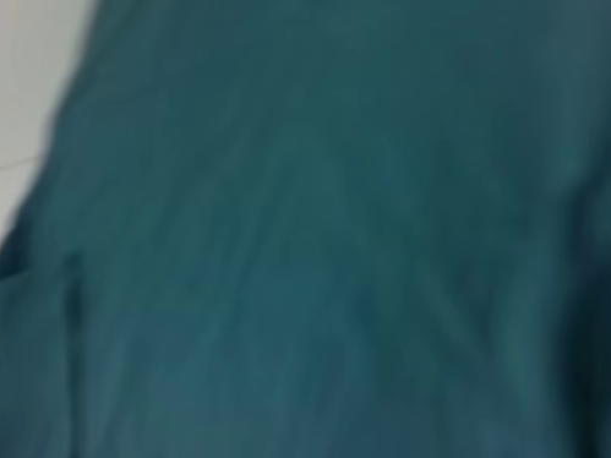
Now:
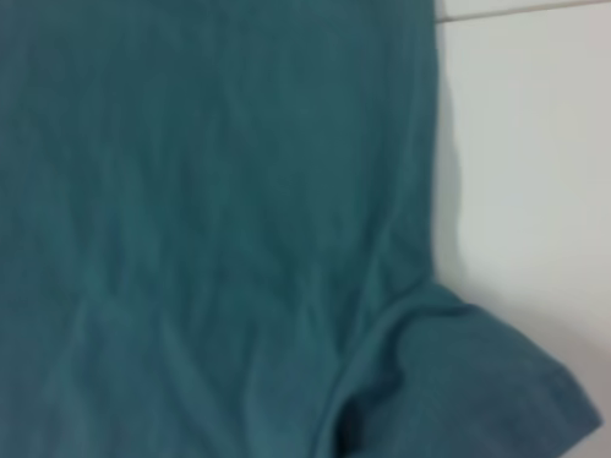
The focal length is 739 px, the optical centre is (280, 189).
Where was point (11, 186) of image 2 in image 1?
[299, 169]
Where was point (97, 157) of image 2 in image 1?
[363, 136]
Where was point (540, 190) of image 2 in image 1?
out of view
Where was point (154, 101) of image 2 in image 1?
[408, 82]
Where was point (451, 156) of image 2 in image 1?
out of view
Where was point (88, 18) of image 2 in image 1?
[351, 27]
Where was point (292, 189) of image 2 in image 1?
[535, 137]
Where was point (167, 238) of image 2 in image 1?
[424, 193]
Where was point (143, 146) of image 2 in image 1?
[401, 121]
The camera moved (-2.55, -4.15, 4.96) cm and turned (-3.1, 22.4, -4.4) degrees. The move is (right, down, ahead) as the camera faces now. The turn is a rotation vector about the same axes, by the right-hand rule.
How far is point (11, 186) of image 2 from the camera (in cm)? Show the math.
In image 1: (299, 169)
Lens distortion: small
With the camera's turn undone = (299, 169) rotated by (3.1, -22.4, 4.4) degrees = (1, 115)
Disparity in y = 115 - 186 = -71 px
Pixels from centre = 115 - 189 = -74 px
Depth = (focal length * move down - pixels from centre * move ahead) / disparity = (739 * (-4.15) - (-74) * 4.96) / (-71) = (-3066.85 - (-367.04)) / (-71) = -2699.81 / (-71) = 38.0 cm
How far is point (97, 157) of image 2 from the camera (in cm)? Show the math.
In image 1: (363, 136)
Lens distortion: small
With the camera's turn undone = (363, 136) rotated by (3.1, -22.4, 4.4) degrees = (74, 88)
Disparity in y = 88 - 157 = -69 px
Pixels from centre = 88 - 189 = -101 px
Depth = (focal length * move down - pixels from centre * move ahead) / disparity = (739 * (-4.15) - (-101) * 4.96) / (-69) = (-3066.85 - (-500.96)) / (-69) = -2565.89 / (-69) = 37.2 cm
